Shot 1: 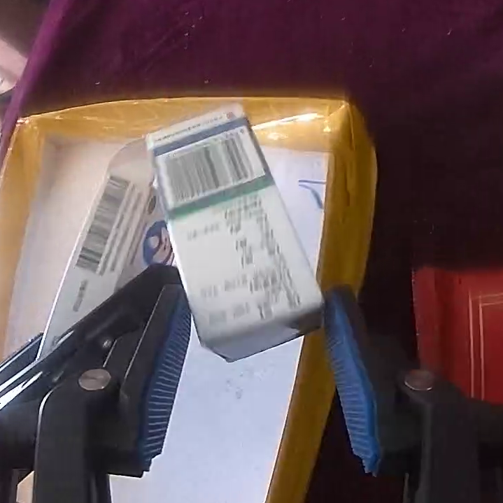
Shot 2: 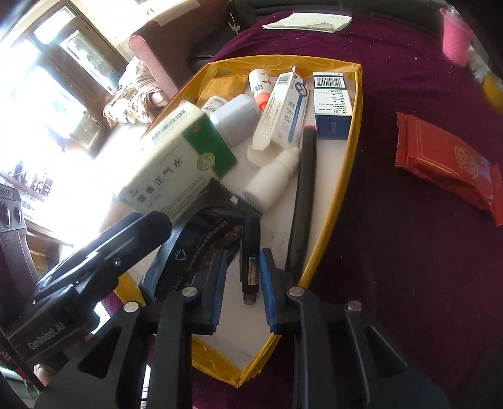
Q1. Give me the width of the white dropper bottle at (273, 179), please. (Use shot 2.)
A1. 25 millimeters

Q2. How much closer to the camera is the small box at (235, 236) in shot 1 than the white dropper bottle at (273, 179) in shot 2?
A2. 25 millimeters

